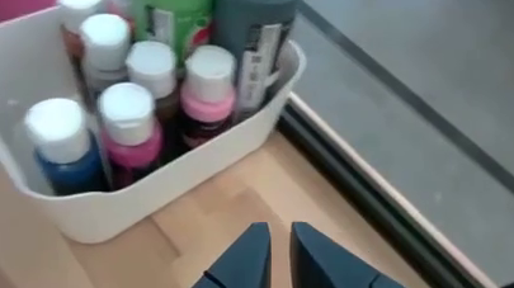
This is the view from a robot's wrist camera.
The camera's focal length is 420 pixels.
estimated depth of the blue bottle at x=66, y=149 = 7.9 inches.
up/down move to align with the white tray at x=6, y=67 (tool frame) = Up 1.0 inches.
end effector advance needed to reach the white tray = 7.5 inches.
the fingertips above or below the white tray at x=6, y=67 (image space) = Below.
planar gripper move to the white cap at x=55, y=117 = Left 4.2 inches and up 0.4 inches.
